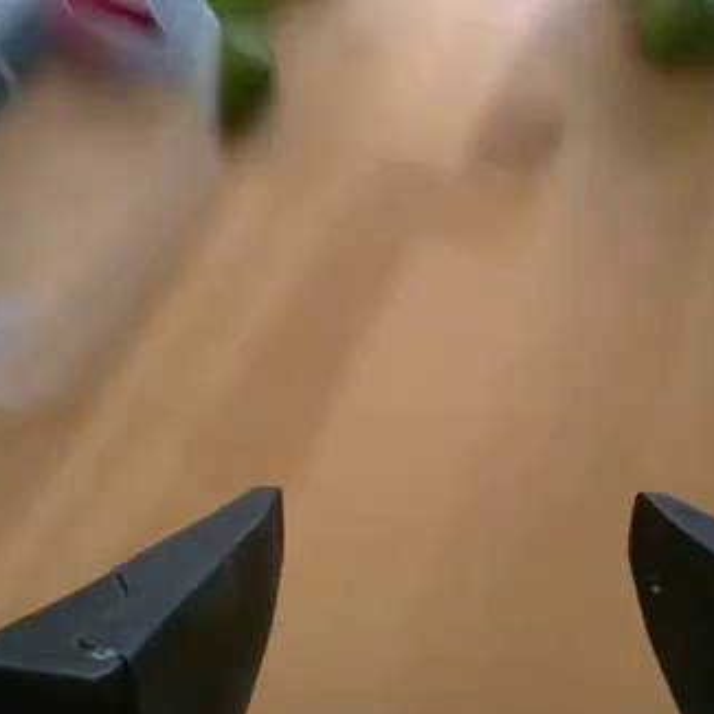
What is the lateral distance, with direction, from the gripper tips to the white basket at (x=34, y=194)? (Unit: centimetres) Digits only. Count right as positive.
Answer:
-18.8
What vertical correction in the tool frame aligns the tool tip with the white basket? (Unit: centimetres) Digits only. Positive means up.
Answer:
+3.2
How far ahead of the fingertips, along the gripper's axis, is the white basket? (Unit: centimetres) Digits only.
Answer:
27.8
